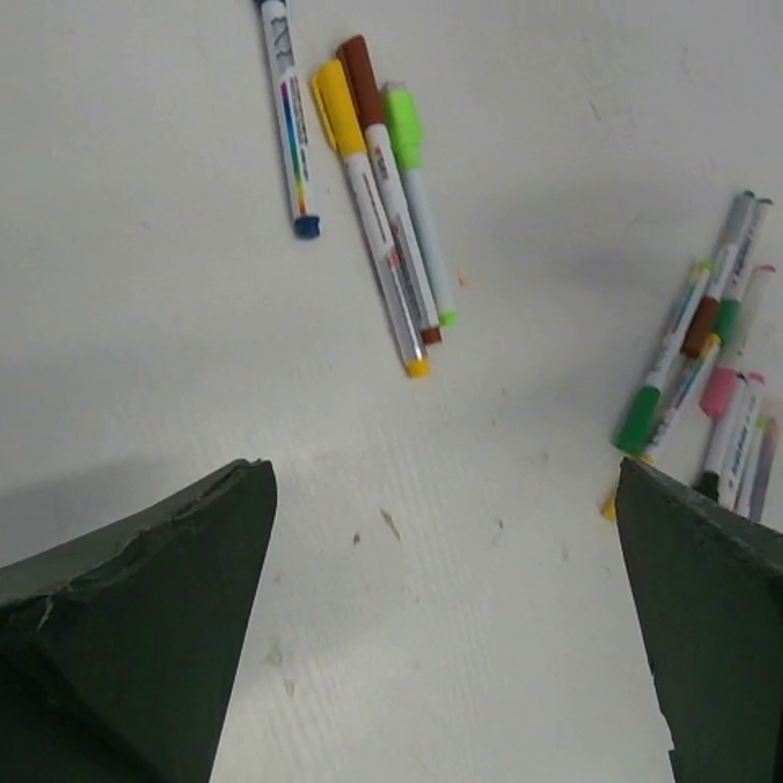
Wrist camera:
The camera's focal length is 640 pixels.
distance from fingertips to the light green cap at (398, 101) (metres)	0.203
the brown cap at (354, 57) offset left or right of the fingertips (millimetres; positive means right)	-41
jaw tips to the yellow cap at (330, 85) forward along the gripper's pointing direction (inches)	7.7
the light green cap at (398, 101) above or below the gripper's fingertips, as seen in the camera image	above
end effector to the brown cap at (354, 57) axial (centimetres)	21.0
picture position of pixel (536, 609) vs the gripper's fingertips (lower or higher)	lower
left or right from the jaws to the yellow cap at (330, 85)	left
